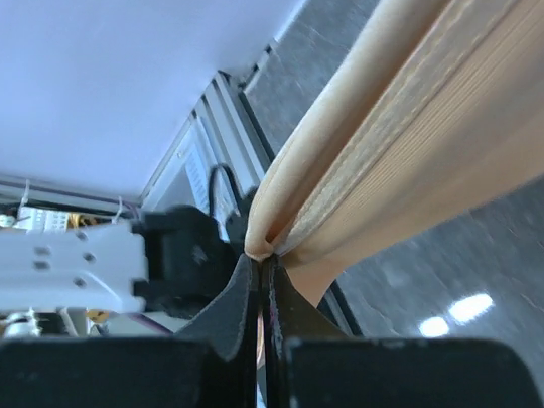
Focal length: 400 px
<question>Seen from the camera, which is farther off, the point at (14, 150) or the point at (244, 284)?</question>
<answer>The point at (14, 150)</answer>
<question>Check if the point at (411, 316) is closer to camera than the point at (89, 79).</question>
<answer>Yes</answer>
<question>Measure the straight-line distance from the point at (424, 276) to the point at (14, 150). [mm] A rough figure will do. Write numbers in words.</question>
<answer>Five hundred fifty-nine millimetres</answer>
